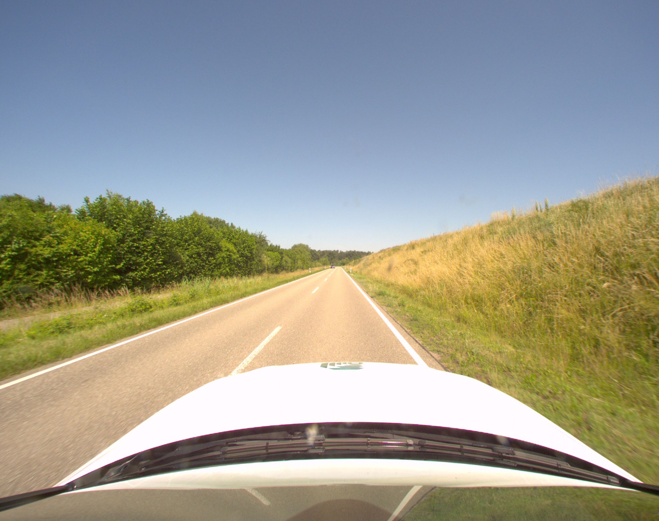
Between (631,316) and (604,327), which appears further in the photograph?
(604,327)

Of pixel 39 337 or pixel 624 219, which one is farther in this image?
pixel 624 219

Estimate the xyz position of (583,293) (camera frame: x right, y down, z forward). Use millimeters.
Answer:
(5777, 740, 5711)

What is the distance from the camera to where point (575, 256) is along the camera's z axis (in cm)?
697

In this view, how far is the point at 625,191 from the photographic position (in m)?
9.33

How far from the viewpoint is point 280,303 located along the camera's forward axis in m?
10.7

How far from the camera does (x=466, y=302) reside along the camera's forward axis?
8.77m

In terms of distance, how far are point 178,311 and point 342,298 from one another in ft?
21.2

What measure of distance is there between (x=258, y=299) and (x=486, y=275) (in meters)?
9.48

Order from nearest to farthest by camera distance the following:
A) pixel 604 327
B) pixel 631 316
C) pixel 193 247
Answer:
1. pixel 631 316
2. pixel 604 327
3. pixel 193 247

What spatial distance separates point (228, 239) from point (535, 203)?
31.0m

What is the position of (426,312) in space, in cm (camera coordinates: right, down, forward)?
(319, 166, 841)

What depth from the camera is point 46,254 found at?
465 inches

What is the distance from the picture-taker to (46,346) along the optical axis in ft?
15.0

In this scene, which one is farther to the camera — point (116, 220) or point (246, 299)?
point (116, 220)

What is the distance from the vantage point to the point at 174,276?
2101cm

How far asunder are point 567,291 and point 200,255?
2535cm

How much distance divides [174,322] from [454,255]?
13956 millimetres

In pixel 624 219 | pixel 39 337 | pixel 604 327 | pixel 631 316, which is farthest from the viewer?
pixel 624 219

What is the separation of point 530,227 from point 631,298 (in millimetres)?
7472

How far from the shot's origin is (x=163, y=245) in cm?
1894

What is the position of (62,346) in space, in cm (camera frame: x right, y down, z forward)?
(-456, 145, 462)

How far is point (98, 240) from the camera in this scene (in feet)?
46.6
